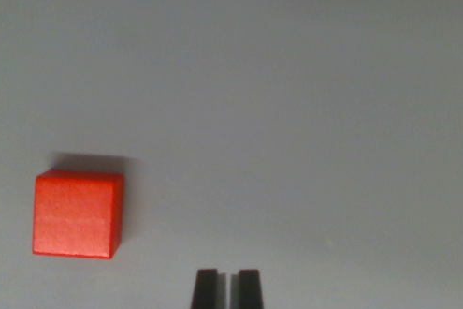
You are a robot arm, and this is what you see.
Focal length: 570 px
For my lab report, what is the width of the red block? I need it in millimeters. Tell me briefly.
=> It's about 48 millimeters across.
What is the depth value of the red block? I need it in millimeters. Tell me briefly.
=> I'd estimate 319 millimeters.
